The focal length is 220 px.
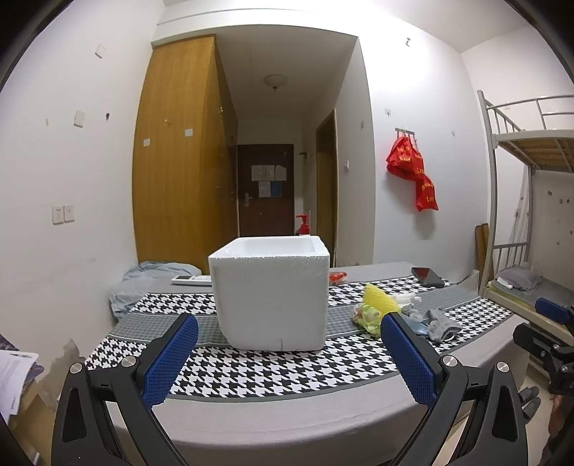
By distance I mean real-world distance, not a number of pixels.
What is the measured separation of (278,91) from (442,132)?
7.299 feet

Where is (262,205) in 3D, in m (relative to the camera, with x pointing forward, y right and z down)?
(4.043, -0.492, -0.820)

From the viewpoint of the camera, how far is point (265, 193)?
4.001 metres

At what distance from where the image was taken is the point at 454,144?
1509 millimetres

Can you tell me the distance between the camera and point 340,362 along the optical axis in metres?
0.306

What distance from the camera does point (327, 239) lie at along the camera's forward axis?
10.183 ft

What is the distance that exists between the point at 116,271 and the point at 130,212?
0.481 m

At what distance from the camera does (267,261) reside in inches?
12.11

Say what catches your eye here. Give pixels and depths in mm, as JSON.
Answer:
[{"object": "grey sock", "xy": [438, 323], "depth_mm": 339}, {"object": "yellow-green crinkly bag", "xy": [371, 324], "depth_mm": 361}, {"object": "white foam box", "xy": [272, 295], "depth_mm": 318}, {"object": "remote", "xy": [192, 280], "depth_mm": 628}, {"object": "light-blue cloth", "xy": [144, 283], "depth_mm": 1204}]

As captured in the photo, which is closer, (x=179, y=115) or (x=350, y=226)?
(x=179, y=115)

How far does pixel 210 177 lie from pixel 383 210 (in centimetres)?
146.4

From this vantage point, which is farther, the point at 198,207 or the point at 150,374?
the point at 198,207

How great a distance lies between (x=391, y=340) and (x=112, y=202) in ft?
5.385

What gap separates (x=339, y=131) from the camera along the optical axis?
206.2cm

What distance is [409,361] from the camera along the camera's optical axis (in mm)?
75

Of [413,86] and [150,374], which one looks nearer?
[150,374]

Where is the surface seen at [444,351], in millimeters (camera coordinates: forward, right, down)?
(282, 268, 177)

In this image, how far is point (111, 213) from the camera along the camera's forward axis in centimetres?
110.6
